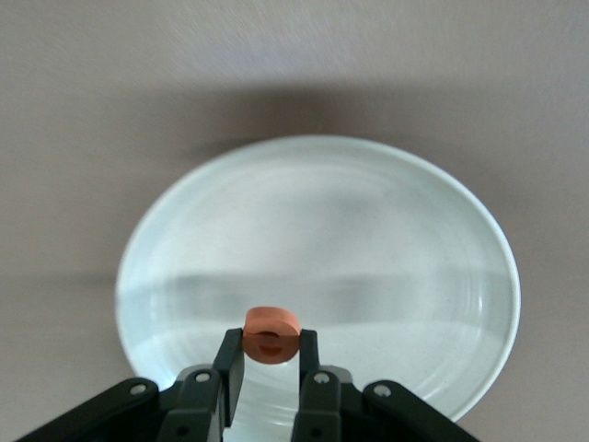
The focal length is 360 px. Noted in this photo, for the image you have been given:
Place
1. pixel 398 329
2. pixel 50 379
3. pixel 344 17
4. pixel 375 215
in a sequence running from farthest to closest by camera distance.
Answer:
pixel 50 379 → pixel 398 329 → pixel 375 215 → pixel 344 17

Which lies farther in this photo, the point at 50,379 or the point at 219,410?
the point at 50,379

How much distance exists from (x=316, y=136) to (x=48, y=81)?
0.125 m

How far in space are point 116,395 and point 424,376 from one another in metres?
0.167

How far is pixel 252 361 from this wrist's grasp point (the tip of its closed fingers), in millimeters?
57

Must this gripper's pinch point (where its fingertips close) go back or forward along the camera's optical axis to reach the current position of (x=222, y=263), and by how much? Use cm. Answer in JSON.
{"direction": "forward", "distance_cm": 2.5}

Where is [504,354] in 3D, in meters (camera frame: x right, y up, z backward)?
(0.105, -0.067, -0.178)

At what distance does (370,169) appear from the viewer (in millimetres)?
160

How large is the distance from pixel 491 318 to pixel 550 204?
0.209 ft

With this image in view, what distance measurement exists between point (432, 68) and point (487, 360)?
149 mm

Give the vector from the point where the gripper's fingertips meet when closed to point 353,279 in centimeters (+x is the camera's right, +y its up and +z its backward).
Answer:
(4.1, 2.9, -2.6)

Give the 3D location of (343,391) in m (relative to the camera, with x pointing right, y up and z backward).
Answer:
(0.015, -0.056, -0.117)

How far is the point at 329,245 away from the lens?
0.601 ft

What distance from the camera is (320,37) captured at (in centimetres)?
15.1

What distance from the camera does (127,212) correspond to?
0.184 meters

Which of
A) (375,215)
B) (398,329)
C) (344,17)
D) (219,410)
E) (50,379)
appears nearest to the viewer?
(219,410)

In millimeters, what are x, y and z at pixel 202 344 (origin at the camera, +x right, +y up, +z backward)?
(-55, -71, -207)

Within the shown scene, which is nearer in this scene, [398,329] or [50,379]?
[398,329]

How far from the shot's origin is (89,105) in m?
0.164

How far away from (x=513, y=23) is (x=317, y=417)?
6.61 inches

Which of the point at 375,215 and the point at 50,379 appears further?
the point at 50,379

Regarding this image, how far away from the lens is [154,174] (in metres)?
0.176

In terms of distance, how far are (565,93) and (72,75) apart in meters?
0.221

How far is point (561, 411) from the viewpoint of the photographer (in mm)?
225

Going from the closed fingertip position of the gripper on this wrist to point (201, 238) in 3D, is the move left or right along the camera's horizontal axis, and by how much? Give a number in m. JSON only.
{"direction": "left", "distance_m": 0.038}

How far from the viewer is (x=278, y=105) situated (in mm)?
162

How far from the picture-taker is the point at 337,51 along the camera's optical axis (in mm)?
153
